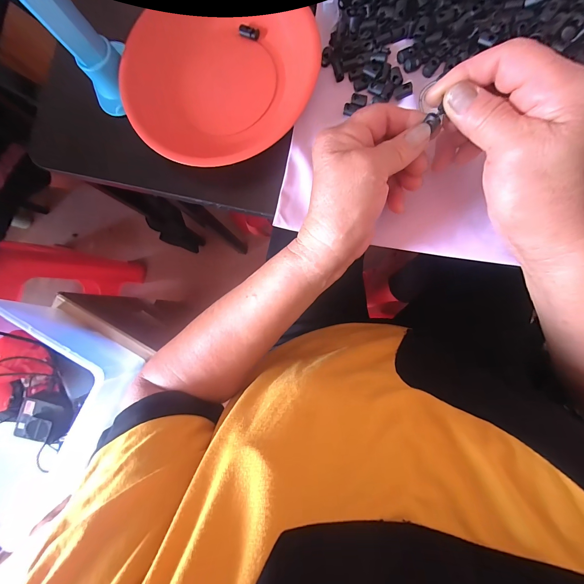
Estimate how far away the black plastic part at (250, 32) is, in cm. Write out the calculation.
Opposite edges: (238, 28), (259, 36)
True size ≈ 2.3 cm
Size in the image = √((259 − 238)² + (36 − 28)²) = 22 px
Focal length ≈ 270 px
Depth = focal length × true size ÷ size in the image = 270 × 2.3 ÷ 22 = 28.2 cm
